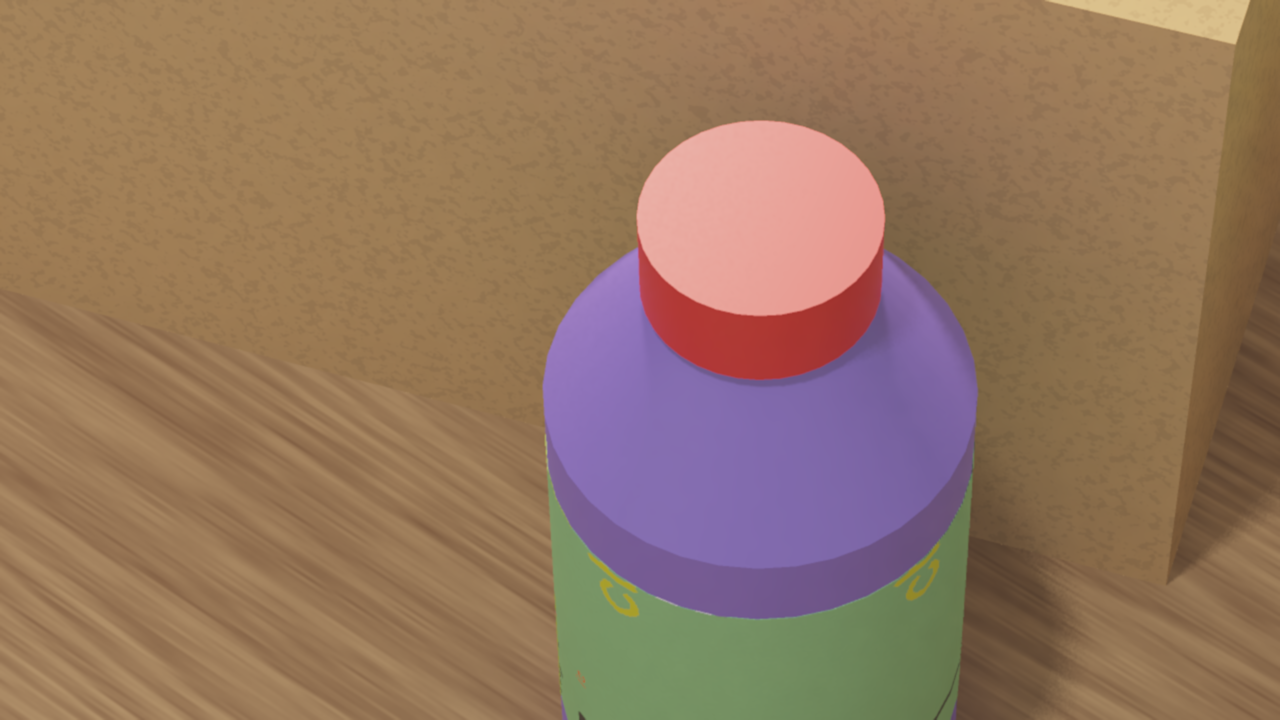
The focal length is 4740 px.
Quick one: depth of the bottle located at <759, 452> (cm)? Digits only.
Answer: 58.0
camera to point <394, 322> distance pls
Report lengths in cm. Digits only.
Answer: 68.8
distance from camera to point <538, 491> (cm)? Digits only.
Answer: 69.1
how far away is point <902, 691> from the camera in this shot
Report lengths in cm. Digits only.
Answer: 62.1
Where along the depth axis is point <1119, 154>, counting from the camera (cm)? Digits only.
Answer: 60.6
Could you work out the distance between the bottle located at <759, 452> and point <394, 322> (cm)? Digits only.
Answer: 12.0
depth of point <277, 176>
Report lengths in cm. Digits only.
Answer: 66.9
